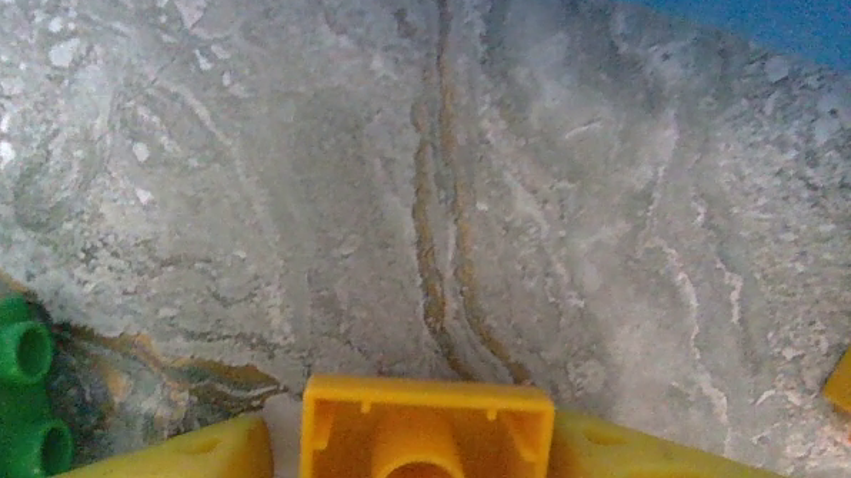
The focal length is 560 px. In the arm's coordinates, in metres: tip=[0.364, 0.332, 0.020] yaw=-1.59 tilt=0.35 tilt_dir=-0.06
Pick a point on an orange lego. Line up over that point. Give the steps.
Orange lego: pixel (401, 444)
Spot straight below the gripper: (402, 441)
Offset right in the picture: about -0.001 m
Offset up in the picture: about 0.009 m
Picture right, in the arm's axes = (cos(yaw), sin(yaw)) = (cos(-1.59), sin(-1.59)) = (-0.019, -1.000)
Picture up, in the arm's axes = (-sin(yaw), cos(yaw)) = (1.000, -0.019)
Move = offset right * picture right + offset up * picture up = -0.001 * (-0.019, -1.000) + 0.009 * (1.000, -0.019) = (0.009, 0.001) m
Goal = tip + move = (0.364, 0.332) + (0.009, 0.001) = (0.373, 0.333) m
Length of the move = sqrt(0.009^2 + 0.001^2) = 0.009 m
Already lined up (within 0.02 m)? 0.009 < 0.02, so yes
